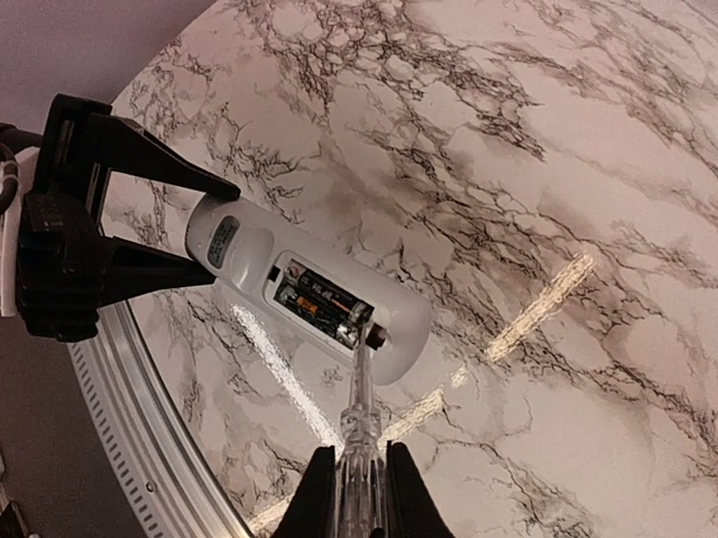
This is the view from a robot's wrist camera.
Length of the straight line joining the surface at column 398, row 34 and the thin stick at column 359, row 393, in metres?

It's about 0.372 metres.

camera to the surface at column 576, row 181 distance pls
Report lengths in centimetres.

Its depth is about 26.0 centimetres.

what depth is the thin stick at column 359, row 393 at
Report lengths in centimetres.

The thin stick at column 359, row 393 sits about 11.5 centimetres away.

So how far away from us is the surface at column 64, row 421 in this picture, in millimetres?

371 millimetres from the camera.

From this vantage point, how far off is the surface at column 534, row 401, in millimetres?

233 millimetres from the camera.

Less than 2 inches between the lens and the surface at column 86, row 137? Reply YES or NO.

NO

